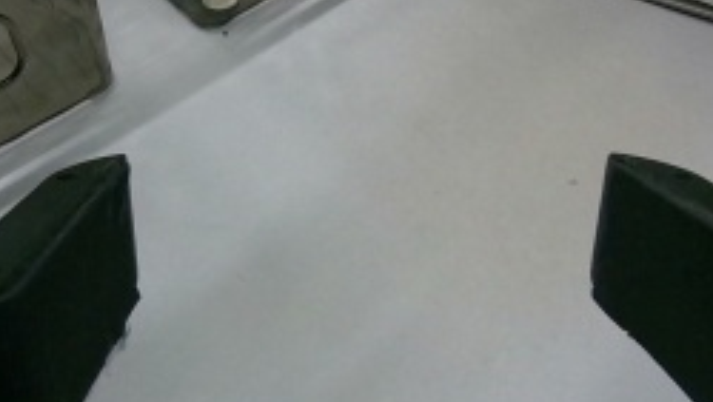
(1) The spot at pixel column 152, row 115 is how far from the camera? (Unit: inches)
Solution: 9.6 inches
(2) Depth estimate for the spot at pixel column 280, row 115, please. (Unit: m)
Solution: 0.253 meters
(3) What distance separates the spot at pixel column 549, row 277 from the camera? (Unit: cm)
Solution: 23.6 centimeters
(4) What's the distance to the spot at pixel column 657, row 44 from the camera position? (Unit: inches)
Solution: 12.3 inches
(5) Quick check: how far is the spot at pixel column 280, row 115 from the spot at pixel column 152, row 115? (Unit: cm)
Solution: 5.2 centimeters
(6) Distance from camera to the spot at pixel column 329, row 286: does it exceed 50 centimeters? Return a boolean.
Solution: false
